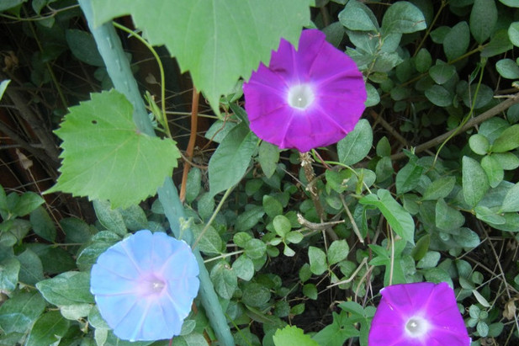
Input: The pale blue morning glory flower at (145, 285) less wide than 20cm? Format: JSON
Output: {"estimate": true}
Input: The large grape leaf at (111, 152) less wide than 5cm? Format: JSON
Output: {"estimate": false}
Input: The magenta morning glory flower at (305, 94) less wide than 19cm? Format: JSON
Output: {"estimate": true}
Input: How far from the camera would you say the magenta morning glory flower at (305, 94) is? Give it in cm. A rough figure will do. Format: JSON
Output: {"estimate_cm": 47}
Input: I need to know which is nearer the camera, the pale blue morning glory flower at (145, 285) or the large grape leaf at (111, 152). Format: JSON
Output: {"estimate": "large grape leaf"}
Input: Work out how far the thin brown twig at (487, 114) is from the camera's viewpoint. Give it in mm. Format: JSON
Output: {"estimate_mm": 566}
